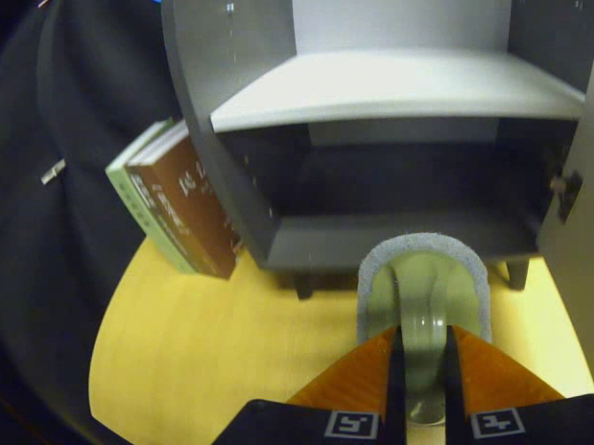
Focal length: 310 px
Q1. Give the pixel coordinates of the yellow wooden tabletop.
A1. (207, 345)

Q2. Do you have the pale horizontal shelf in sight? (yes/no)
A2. Yes

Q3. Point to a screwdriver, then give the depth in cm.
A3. This image doesn't seem to have a screwdriver in it.

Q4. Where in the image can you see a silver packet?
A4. This photo doesn't show any silver packet.

